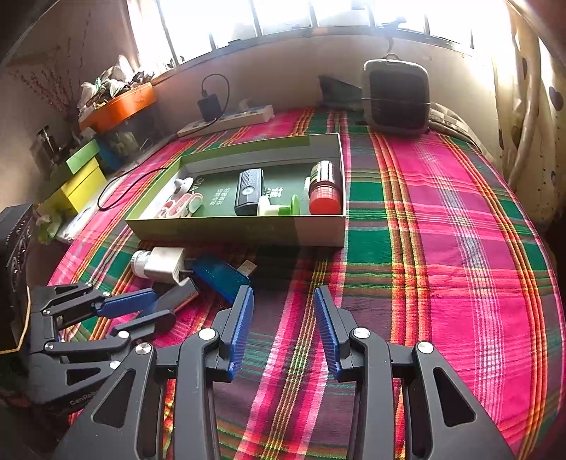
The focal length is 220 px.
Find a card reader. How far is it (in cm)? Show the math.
Pixel: (219, 276)
Opposite edges: (210, 287), (229, 264)
Size in the image = sqrt((229 - 210)^2 + (287 - 264)^2) = 30 px
Real size ≈ 2.3 cm
Distance = focal length * real size / size in the image = 220 * 2.3 / 30 = 16.9 cm
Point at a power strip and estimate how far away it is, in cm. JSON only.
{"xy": [226, 118], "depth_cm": 46.1}
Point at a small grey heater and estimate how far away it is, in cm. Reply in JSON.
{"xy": [396, 95], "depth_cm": 25.7}
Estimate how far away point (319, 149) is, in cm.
26.0
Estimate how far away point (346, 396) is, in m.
0.101
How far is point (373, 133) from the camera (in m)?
0.322
